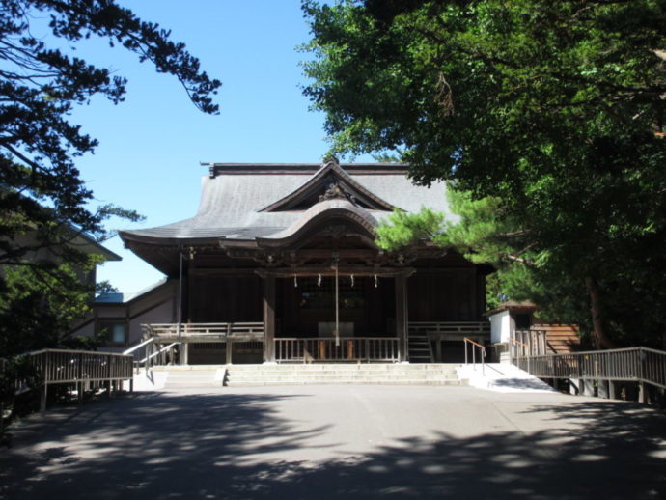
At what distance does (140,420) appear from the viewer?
28.2ft

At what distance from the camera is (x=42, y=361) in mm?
8578

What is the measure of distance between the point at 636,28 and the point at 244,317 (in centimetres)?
1745

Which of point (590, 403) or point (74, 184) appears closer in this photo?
point (74, 184)

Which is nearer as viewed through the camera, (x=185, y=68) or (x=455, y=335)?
(x=185, y=68)

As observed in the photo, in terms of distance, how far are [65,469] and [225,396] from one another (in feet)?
20.1

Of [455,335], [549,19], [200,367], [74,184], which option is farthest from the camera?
[455,335]

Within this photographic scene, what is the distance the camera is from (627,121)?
617 centimetres

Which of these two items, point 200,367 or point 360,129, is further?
point 200,367

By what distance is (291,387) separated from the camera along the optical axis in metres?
14.2

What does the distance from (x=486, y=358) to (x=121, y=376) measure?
12548mm

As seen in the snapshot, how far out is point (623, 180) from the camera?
6.55 meters

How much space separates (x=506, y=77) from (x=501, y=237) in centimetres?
674

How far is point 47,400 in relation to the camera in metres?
9.79

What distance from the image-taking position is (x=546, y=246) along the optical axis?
759 centimetres

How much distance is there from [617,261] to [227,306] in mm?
15513

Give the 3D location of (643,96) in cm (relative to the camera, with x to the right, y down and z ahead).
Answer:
(285, -141, 601)

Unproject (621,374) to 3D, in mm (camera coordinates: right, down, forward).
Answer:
(5017, 2160, 11383)

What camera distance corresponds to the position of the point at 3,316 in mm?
6484

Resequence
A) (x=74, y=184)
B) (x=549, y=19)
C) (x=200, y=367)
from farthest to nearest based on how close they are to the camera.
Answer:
(x=200, y=367)
(x=74, y=184)
(x=549, y=19)

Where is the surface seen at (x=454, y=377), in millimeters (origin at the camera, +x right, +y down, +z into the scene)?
(2926, 3089, 15789)

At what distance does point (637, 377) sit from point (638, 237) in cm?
453

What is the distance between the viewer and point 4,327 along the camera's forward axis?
6594 millimetres
